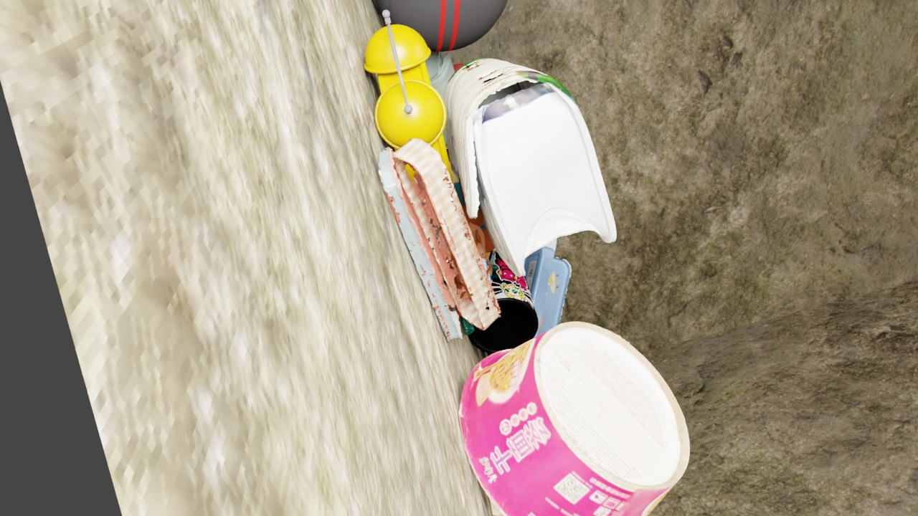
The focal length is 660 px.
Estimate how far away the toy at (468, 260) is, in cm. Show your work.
Edge pixels: (451, 210), (485, 328)
Actual span ~ 12.5 cm
Span in the image = sqrt((485 - 451)**2 + (328 - 210)**2) = 123 px
Distance from the camera = focal length * actual span / span in the image = 660 * 12.5 / 123 = 67.1 cm
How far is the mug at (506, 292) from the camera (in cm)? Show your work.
Edge pixels: (502, 258), (478, 349)
Actual span ~ 11.3 cm
Span in the image = sqrt((502 - 478)**2 + (349 - 258)**2) = 94 px
Distance from the camera = focal length * actual span / span in the image = 660 * 11.3 / 94 = 79.3 cm
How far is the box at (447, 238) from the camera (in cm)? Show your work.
Edge pixels: (403, 145), (481, 329)
Actual span ~ 15.1 cm
Span in the image = sqrt((481 - 403)**2 + (329 - 145)**2) = 200 px
Distance from the camera = focal length * actual span / span in the image = 660 * 15.1 / 200 = 49.8 cm
